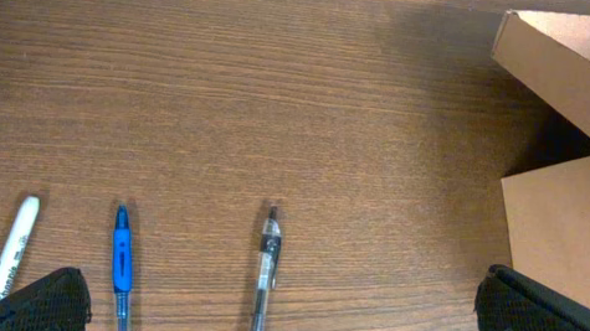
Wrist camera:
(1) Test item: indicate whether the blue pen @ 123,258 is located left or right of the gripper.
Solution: left
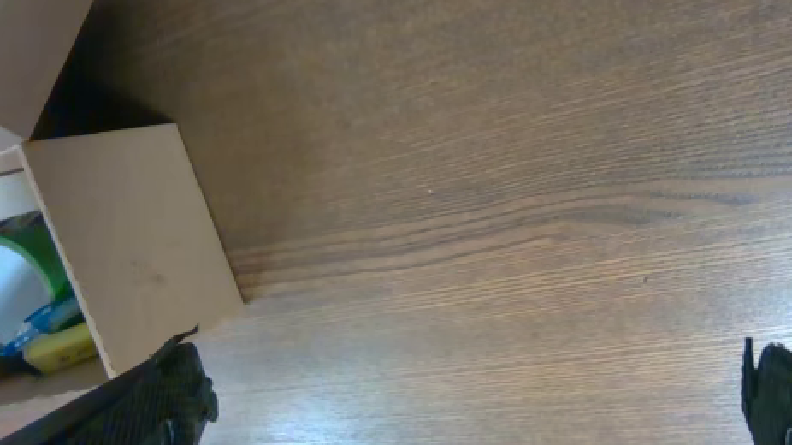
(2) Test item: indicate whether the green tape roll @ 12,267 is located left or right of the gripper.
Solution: left
